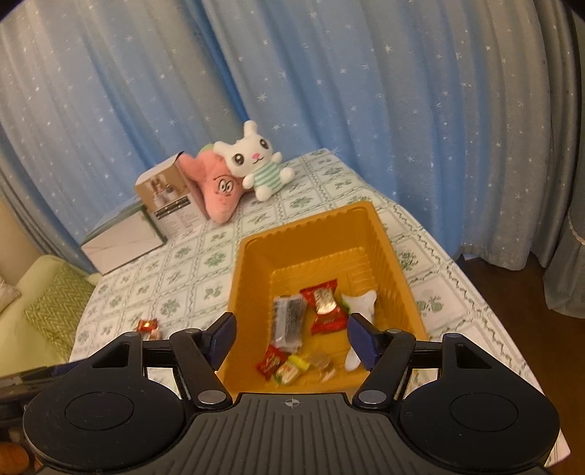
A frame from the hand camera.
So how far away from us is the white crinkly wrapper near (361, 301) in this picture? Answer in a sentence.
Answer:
The white crinkly wrapper near (361, 301) is at a depth of 328 millimeters.
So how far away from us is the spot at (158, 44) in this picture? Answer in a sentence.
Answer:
The spot at (158, 44) is at a depth of 606 millimeters.
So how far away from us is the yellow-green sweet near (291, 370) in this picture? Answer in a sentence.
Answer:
The yellow-green sweet near (291, 370) is at a depth of 301 millimeters.
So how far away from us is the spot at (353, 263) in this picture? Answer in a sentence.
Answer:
The spot at (353, 263) is at a depth of 409 millimeters.
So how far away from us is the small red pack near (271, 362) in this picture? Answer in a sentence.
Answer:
The small red pack near (271, 362) is at a depth of 312 millimeters.
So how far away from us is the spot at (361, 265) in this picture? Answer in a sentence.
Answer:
The spot at (361, 265) is at a depth of 402 millimeters.
